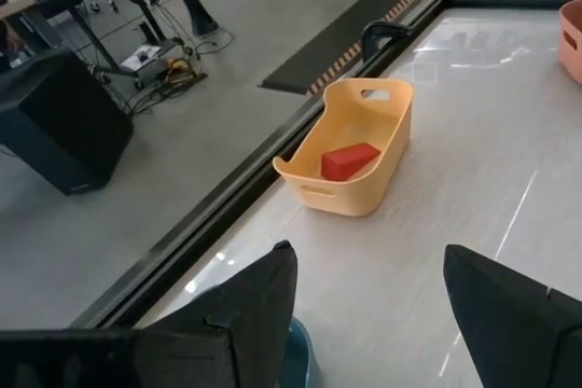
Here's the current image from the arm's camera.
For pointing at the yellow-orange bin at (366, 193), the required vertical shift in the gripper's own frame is down.
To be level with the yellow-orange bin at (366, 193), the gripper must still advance 19.6 centimetres.
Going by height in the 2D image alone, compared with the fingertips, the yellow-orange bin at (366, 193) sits higher.
